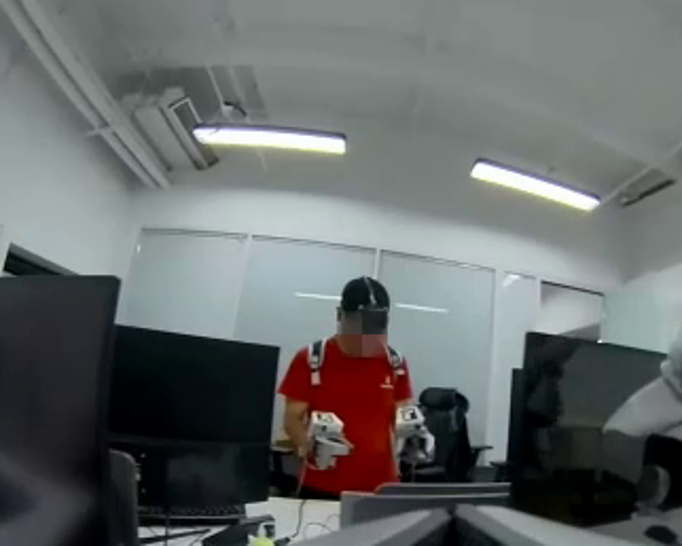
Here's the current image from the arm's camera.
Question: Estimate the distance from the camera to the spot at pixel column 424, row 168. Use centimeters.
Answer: 323

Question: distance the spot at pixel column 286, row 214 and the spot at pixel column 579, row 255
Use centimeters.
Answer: 308

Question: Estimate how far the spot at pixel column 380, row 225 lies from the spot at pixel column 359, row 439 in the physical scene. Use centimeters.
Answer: 233

